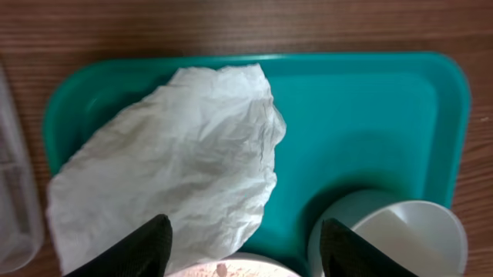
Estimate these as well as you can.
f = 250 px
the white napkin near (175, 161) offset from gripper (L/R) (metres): left by 0.05
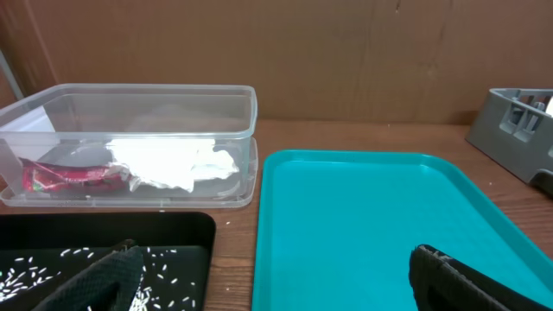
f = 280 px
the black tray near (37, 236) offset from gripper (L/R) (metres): left by 0.25
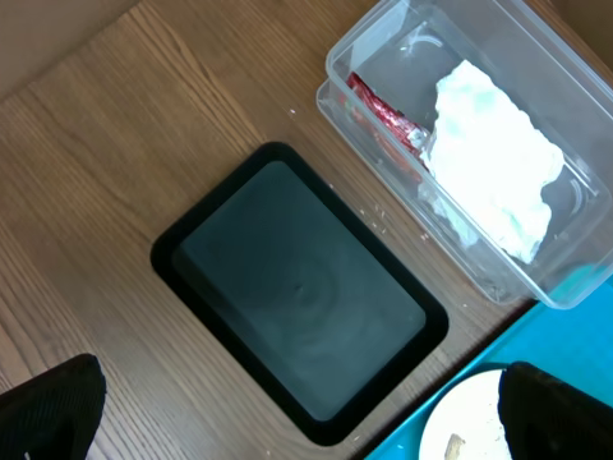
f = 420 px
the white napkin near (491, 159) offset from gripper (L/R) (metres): right by 0.20
